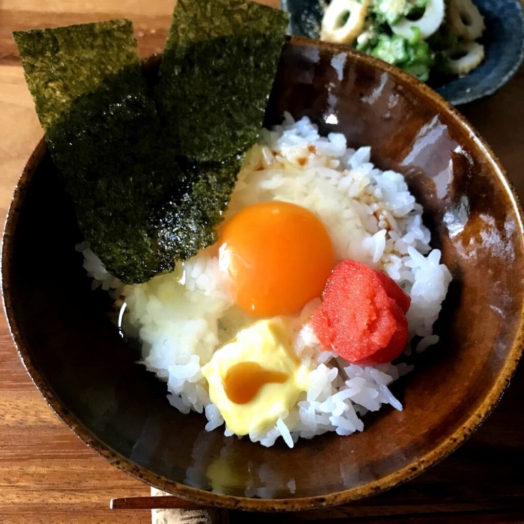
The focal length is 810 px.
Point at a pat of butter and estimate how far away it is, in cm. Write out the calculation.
Pixel: (269, 357)
Endpoints: (236, 434), (279, 319)
Size in the image = sqrt((279 - 236)^2 + (434 - 319)^2) = 123 px
Actual size ≈ 3.9 cm
Distance from the camera = focal length * actual size / size in the image = 810 * 3.9 / 123 = 25.7 cm
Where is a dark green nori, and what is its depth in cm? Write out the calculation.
Pixel: (100, 135)
Endpoints: (70, 26), (139, 280)
Size in the image = sqrt((139 - 70)^2 + (280 - 26)^2) = 263 px
Actual size ≈ 8.8 cm
Distance from the camera = focal length * actual size / size in the image = 810 * 8.8 / 263 = 27.1 cm
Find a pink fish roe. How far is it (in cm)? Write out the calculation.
Pixel: (362, 315)
Endpoints: (341, 262), (382, 363)
Size in the image = sqrt((382 - 341)^2 + (363 - 262)^2) = 109 px
Actual size ≈ 3.4 cm
Distance from the camera = focal length * actual size / size in the image = 810 * 3.4 / 109 = 25.3 cm
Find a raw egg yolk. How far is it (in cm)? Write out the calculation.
Pixel: (275, 258)
Endpoints: (272, 201), (278, 314)
Size in the image = sqrt((278 - 272)^2 + (314 - 201)^2) = 113 px
Actual size ≈ 3.8 cm
Distance from the camera = focal length * actual size / size in the image = 810 * 3.8 / 113 = 27.2 cm
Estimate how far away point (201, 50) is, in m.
0.279
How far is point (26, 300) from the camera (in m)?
0.248
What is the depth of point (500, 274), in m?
0.256
